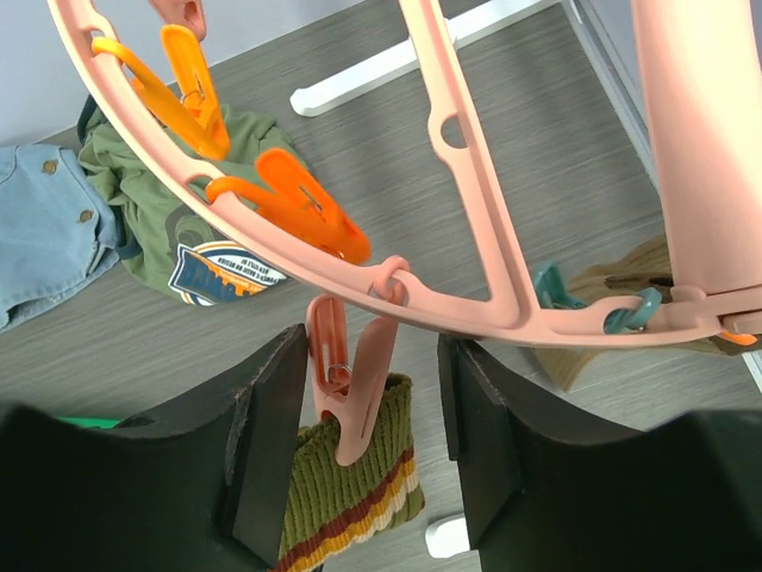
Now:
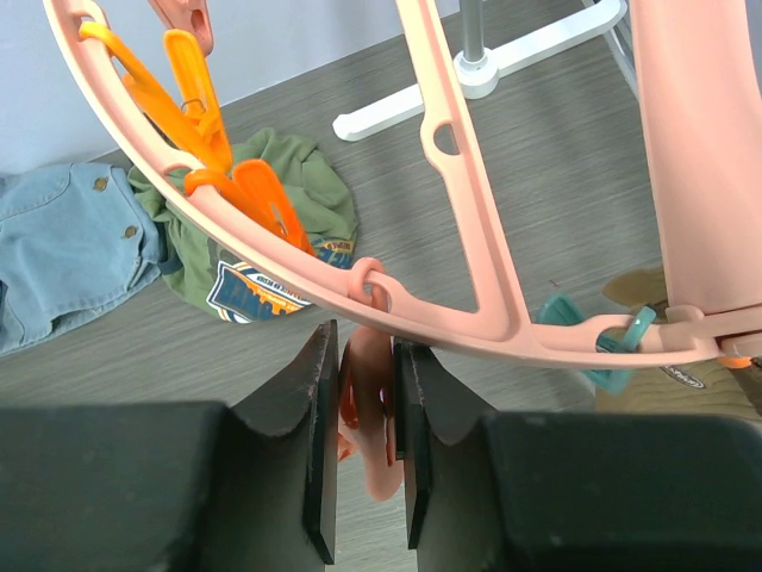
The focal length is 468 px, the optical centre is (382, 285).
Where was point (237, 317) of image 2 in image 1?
[201, 300]
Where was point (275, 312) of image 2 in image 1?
[239, 294]
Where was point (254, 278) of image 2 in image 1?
[215, 260]
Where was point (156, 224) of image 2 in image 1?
[112, 208]
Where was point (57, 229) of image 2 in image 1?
[6, 215]
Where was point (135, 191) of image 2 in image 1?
[87, 173]
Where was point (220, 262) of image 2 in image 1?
[180, 245]
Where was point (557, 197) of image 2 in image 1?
[517, 169]
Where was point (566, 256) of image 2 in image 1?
[525, 229]
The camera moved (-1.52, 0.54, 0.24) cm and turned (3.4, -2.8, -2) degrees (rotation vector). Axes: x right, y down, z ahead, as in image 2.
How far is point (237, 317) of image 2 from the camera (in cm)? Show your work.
In image 1: (201, 300)
Lens distortion: small
With the camera's turn undone = (201, 300) rotated by (-3.4, 2.8, 2) degrees = (225, 322)
Shift in x = 225 − 237 = -12 px
Pixels from centre = 225 − 382 = -157 px
Depth = (focal length × move right − pixels from centre × move ahead) / shift = (468 × (-1.52) − (-157) × 0.24) / (-12) = (-711.36 − (-37.68)) / (-12) = -673.68 / (-12) = 56.1 cm
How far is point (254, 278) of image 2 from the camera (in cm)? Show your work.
In image 1: (215, 260)
Lens distortion: small
With the camera's turn undone = (215, 260) rotated by (-3.4, 2.8, 2) degrees = (241, 283)
Shift in x = 241 − 254 = -13 px
Pixels from centre = 241 − 382 = -141 px
Depth = (focal length × move right − pixels from centre × move ahead) / shift = (468 × (-1.52) − (-141) × 0.24) / (-13) = (-711.36 − (-33.84)) / (-13) = -677.52 / (-13) = 52.1 cm
